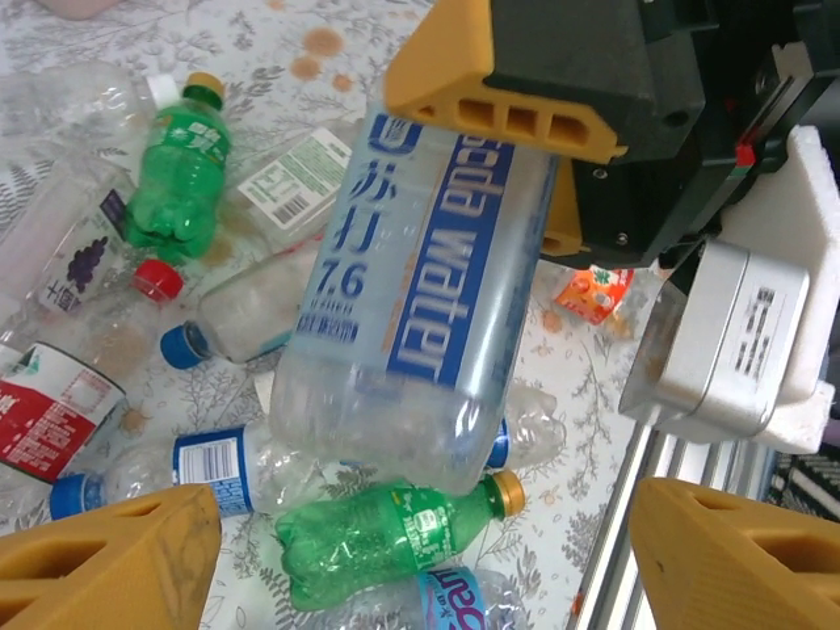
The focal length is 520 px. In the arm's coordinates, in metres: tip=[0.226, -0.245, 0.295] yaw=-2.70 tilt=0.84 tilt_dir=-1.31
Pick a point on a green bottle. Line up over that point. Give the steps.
Green bottle: at (383, 534)
Spot straight below the gripper: (353, 518)
Gap right in the picture: about 0.019 m
Gap up in the picture: about -0.010 m
Picture right, in the arm's axes = (cos(yaw), sin(yaw)) = (cos(-2.70), sin(-2.70)) = (-0.904, -0.427)
Picture up, in the arm's axes = (-sin(yaw), cos(yaw)) = (0.427, -0.904)
Move = gap right * picture right + gap up * picture up = 0.019 * (-0.904, -0.427) + (-0.010) * (0.427, -0.904) = (-0.021, 0.001) m
New position = tip + move = (0.226, -0.245) + (-0.021, 0.001) = (0.205, -0.244) m
Distance to move = sqrt((-0.021)^2 + 0.001^2) = 0.021 m
Already lined up (within 0.02 m)? 0.021 >= 0.02, so no
